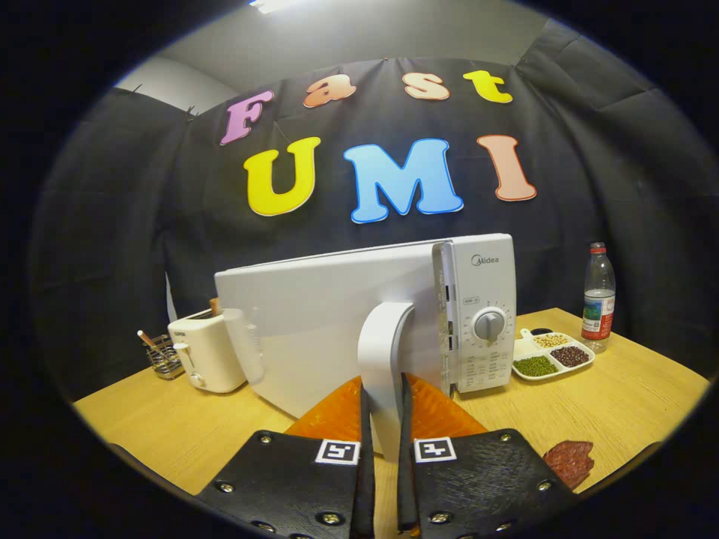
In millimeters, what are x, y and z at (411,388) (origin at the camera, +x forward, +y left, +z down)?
(103, -24, 66)

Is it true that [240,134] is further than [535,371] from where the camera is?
Yes

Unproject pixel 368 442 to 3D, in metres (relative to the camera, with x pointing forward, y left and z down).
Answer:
(0.065, -0.001, 0.069)

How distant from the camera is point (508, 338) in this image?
0.804ft

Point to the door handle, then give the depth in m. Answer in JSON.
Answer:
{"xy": [383, 359], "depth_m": 0.105}

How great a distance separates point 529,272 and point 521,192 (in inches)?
11.87

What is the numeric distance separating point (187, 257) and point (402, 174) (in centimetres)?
88.7

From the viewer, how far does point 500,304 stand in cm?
24.1

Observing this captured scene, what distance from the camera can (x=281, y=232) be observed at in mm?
769

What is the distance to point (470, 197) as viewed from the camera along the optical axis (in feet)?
2.16

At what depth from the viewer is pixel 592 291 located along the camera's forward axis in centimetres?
26.0

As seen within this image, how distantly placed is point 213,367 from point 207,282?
0.59 metres

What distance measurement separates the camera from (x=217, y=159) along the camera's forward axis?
828 mm

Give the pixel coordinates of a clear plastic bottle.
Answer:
(599, 298)

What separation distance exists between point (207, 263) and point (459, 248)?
89.9cm

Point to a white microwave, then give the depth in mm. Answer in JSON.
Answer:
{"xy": [484, 314], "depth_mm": 244}

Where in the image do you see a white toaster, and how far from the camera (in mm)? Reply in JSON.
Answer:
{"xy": [206, 352], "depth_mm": 344}

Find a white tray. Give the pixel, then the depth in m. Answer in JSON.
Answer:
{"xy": [526, 350], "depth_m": 0.326}

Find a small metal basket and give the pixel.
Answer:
(162, 358)

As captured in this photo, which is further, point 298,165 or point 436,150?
point 298,165

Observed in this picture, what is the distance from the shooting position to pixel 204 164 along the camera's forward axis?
83.7 centimetres

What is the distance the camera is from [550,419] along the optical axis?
165 millimetres

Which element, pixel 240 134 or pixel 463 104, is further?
pixel 240 134
